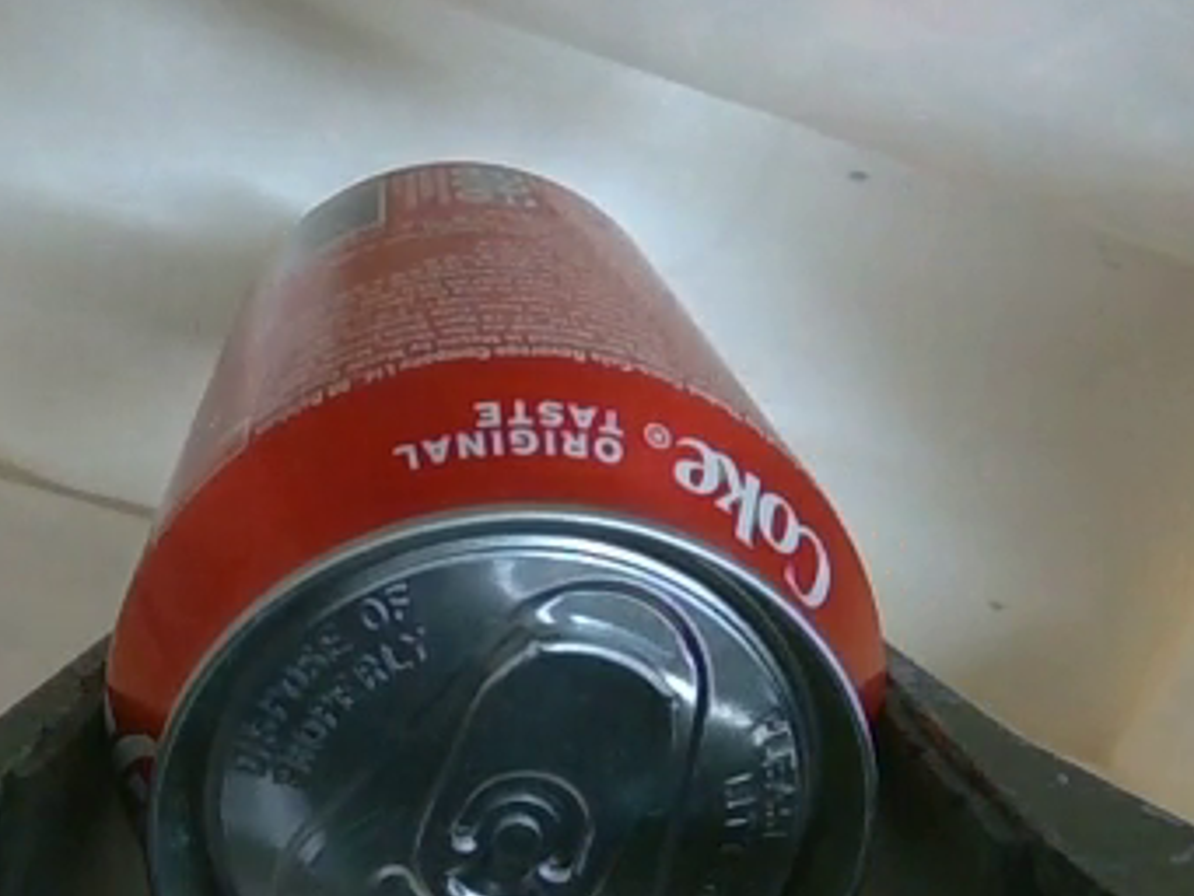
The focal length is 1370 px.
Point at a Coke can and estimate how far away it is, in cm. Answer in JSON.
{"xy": [498, 649], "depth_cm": 9.6}
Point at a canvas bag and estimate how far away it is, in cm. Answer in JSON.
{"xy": [1076, 54], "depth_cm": 20.7}
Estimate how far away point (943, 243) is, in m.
0.279
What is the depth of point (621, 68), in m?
0.257
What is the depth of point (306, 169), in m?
0.255
